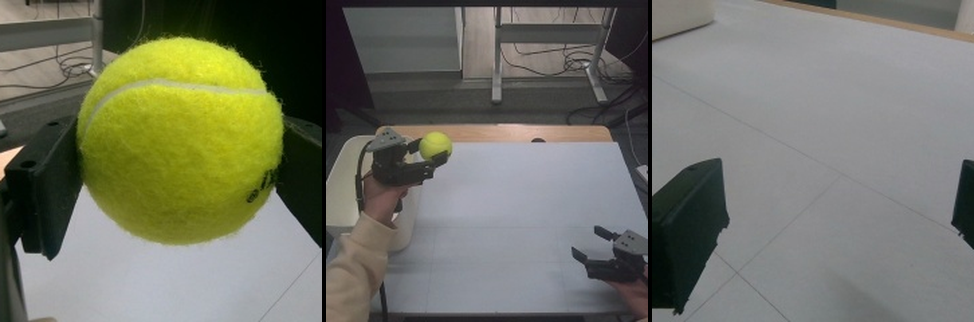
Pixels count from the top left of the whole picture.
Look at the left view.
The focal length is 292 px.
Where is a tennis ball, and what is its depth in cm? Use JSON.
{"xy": [179, 138], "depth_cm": 8.1}
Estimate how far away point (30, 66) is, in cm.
209.9
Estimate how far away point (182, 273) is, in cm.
31.9
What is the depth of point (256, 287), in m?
0.319
